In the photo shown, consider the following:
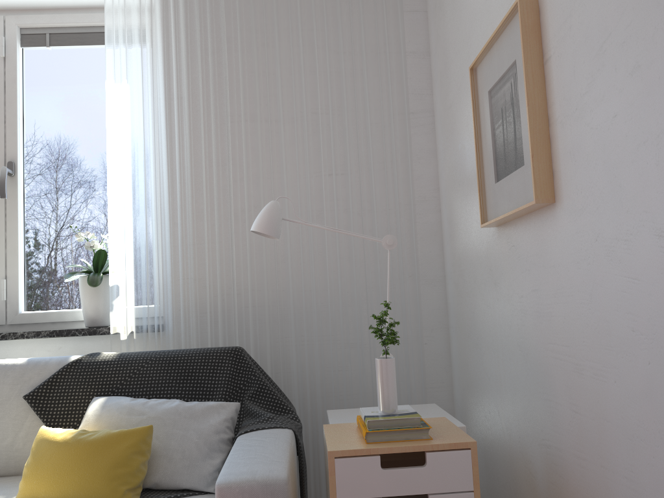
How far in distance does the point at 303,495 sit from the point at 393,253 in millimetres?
1005

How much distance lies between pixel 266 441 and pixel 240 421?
407 millimetres

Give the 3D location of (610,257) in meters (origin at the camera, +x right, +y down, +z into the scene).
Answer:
(0.56, 0.00, 1.16)

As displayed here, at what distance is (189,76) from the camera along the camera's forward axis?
2.44 metres

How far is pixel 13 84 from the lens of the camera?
268 centimetres

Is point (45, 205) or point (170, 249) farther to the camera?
point (45, 205)

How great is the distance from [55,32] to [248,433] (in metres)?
2.16

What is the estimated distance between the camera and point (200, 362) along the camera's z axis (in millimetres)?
2070

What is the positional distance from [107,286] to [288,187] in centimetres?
89

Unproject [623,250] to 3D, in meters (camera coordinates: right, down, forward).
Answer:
(0.56, -0.02, 1.11)

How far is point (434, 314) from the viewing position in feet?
8.11

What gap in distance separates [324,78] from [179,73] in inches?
23.9

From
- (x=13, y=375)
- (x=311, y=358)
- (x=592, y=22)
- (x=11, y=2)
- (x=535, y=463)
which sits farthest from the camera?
(x=11, y=2)

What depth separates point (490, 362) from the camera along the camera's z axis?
6.36 ft

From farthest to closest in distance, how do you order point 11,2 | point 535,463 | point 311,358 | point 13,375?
point 11,2 > point 311,358 > point 13,375 > point 535,463

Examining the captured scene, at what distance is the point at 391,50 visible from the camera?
250 cm

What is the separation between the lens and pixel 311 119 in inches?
95.6

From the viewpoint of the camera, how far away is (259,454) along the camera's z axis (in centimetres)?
147

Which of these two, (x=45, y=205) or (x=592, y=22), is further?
(x=45, y=205)

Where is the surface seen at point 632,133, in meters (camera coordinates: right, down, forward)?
(0.56, -0.23, 1.06)

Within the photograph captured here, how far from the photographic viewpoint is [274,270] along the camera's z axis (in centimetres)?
237

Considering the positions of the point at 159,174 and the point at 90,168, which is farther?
the point at 90,168

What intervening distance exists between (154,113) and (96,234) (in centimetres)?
67
